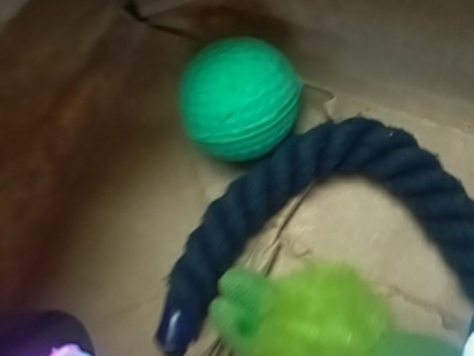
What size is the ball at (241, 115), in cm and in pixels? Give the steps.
True size ≈ 4.0 cm
Opposite edges: (241, 37), (241, 160)
Size in pixels = 160 - 37 = 123 px
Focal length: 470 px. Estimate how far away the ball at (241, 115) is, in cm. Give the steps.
Distance = focal length * true size / size in pixels = 470 * 4.0 / 123 = 15.3 cm
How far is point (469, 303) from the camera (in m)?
0.150
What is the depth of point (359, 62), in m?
0.172
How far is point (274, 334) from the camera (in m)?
0.126
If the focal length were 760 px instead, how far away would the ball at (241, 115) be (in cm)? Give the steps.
Distance = focal length * true size / size in pixels = 760 * 4.0 / 123 = 24.7 cm
